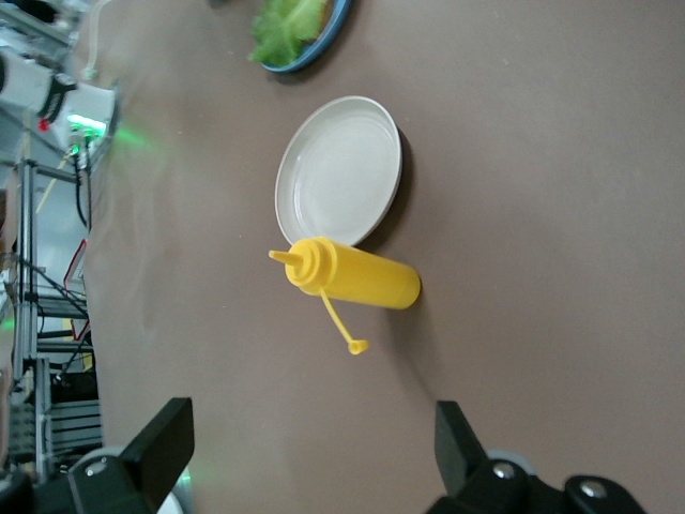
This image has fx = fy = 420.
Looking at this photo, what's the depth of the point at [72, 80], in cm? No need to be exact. roughly 108 centimeters
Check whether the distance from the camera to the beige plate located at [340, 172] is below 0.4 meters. no
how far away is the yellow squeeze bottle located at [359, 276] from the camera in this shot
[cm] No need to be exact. roughly 34 centimeters
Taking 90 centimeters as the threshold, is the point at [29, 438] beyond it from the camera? yes
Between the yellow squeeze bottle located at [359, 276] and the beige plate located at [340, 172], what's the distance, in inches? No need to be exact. roughly 8 inches
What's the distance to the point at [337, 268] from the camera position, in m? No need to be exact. roughly 0.32 meters
